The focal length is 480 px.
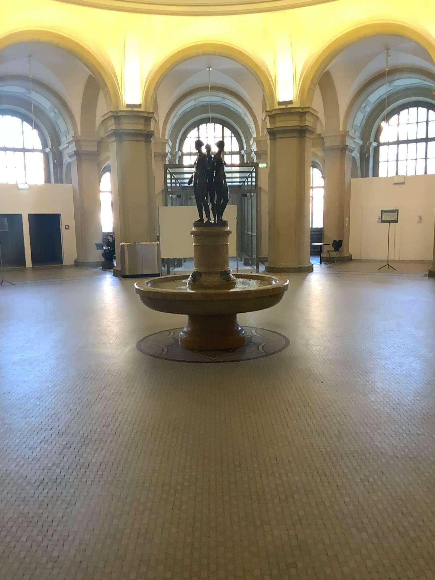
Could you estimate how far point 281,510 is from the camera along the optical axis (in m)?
2.58

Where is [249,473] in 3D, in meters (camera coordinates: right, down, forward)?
(0.20, 1.17, 2.95)

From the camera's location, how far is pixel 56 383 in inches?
182

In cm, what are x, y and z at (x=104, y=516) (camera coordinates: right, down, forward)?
(-60, 124, 255)

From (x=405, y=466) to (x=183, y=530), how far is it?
1.48 meters

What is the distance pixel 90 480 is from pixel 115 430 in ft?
2.25

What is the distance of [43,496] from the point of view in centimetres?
276

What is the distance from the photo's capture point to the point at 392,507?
2.59 metres

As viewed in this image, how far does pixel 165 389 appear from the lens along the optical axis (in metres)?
4.46

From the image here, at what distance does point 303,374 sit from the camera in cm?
480

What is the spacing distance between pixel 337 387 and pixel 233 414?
3.63 ft

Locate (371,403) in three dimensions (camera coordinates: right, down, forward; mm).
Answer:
(1292, 997, 4012)

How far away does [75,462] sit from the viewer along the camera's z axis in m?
3.14

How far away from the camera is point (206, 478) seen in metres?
2.91

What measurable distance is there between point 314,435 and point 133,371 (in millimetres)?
2183

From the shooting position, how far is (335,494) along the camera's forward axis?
8.94ft
